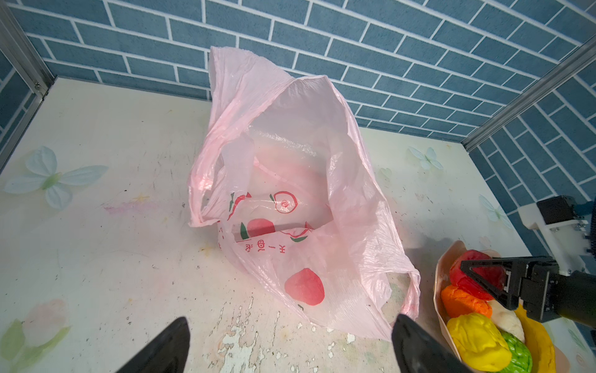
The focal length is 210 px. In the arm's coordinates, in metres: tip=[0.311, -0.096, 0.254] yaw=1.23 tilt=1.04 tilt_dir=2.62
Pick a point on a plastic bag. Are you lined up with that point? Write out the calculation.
Plastic bag: at (282, 183)
Going straight down, the gripper lands at: (236, 336)
Error right in the image ~ 0.062 m
Error up in the image ~ 0.258 m
Image right, in the arm's axes = (cos(yaw), sin(yaw)) = (cos(1.23), sin(1.23)) = (0.334, 0.942)
Image up, in the arm's axes = (-sin(yaw), cos(yaw)) = (-0.942, 0.334)
Move = error right * image right + error up * image up = 0.062 * (0.334, 0.942) + 0.258 * (-0.942, 0.334) = (-0.222, 0.145) m
New position = tip + move = (0.311, -0.096) + (-0.222, 0.145) = (0.089, 0.049) m
Distance to move = sqrt((-0.222)**2 + 0.145**2) = 0.265 m
Lined up (within 0.02 m)? 0.265 >= 0.02, so no
